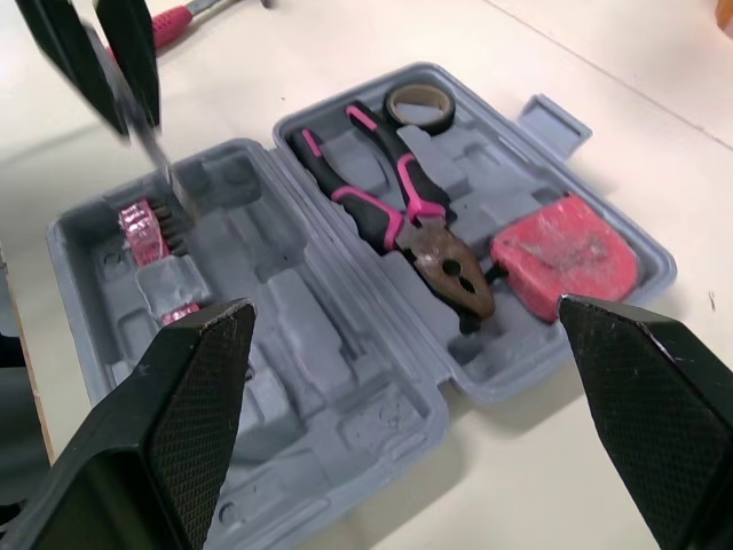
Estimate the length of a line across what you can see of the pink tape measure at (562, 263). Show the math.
Real size ≈ 5.6 cm
Opposite edges: (516, 293), (614, 231)
Size in pixels = √((614 - 516)² + (293 - 231)²) = 116 px
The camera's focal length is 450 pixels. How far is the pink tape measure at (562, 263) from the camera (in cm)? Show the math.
Distance = focal length · real size / size in pixels = 450 · 5.6 / 116 = 21.7 cm
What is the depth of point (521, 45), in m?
0.328
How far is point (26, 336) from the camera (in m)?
0.216
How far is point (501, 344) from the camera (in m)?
0.194
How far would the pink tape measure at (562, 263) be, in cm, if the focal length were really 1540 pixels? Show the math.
Distance = focal length · real size / size in pixels = 1540 · 5.6 / 116 = 74.3 cm
